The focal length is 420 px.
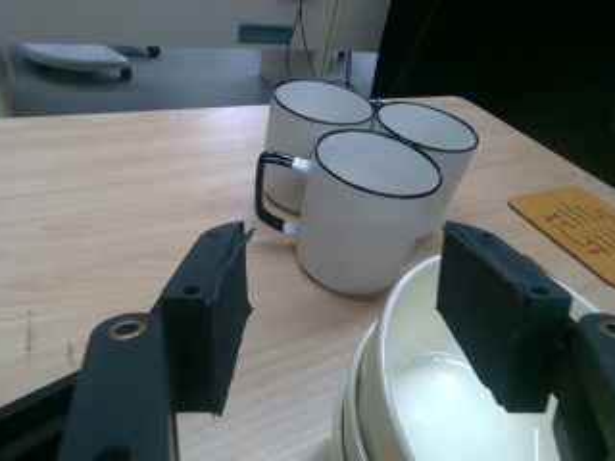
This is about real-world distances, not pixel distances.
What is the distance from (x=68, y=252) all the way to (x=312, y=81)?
0.803 feet

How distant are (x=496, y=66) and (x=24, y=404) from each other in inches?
61.61

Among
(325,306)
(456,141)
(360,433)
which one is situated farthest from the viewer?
(456,141)

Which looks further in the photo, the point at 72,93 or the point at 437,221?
the point at 72,93

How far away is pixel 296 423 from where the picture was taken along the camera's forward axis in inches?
9.15

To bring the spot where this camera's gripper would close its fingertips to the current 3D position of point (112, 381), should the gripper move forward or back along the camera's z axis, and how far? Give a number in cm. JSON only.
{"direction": "back", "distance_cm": 5.7}

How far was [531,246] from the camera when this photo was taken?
40.9 centimetres

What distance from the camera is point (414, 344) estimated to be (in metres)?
0.20

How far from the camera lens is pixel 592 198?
506 millimetres

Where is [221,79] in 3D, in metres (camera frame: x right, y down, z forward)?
(-0.417, -0.735, 2.021)

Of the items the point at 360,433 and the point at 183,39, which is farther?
the point at 183,39

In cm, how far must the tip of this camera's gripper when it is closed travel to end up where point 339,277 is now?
18.8

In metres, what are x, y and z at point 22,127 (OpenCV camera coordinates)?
(-0.280, -0.101, 0.401)

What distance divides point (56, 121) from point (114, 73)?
165.9cm

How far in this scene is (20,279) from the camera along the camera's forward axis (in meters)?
0.27

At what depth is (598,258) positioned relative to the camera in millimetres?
409

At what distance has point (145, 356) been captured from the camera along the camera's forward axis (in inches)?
2.41

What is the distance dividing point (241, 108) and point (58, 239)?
0.956ft

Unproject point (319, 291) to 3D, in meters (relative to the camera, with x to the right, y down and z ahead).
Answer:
(0.009, 0.045, 0.312)

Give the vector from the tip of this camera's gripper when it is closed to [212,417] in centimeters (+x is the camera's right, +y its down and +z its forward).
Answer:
(-6.0, 9.5, 11.2)

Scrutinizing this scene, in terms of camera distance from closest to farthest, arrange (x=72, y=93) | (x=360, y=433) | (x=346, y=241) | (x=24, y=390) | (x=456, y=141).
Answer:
1. (x=360, y=433)
2. (x=24, y=390)
3. (x=346, y=241)
4. (x=456, y=141)
5. (x=72, y=93)

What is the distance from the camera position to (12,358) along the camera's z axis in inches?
9.01

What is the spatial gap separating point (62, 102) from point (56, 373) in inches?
66.20

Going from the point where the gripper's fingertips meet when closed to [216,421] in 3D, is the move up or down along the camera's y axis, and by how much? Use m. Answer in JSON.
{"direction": "down", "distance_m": 0.096}

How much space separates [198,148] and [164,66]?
6.000 ft

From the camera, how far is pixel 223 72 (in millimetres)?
2096
